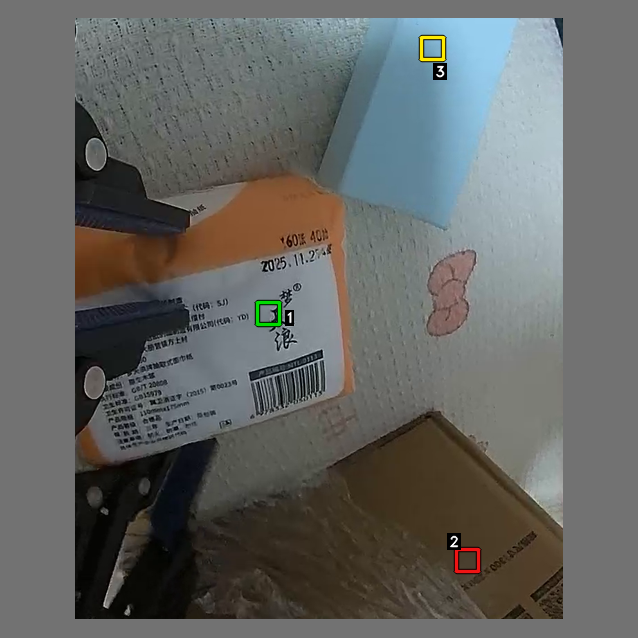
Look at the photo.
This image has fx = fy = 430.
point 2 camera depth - 0.206 meters
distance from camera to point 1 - 0.142 meters
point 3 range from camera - 0.134 meters
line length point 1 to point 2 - 0.187 meters
